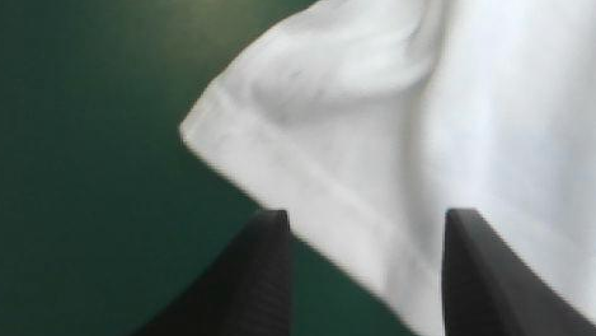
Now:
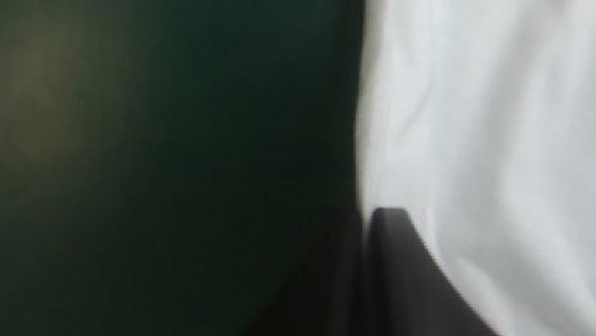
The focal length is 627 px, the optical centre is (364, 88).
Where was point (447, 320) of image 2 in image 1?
on the gripper
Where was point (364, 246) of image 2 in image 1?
on the gripper
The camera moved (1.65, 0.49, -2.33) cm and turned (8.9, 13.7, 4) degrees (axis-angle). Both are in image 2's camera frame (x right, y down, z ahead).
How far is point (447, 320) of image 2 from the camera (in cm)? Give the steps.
Same point in image 1: it moves with the camera, so can't triangulate
Depth ≈ 7.9 cm
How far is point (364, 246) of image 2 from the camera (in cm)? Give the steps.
Same point in image 1: it moves with the camera, so can't triangulate
Depth ≈ 10.6 cm
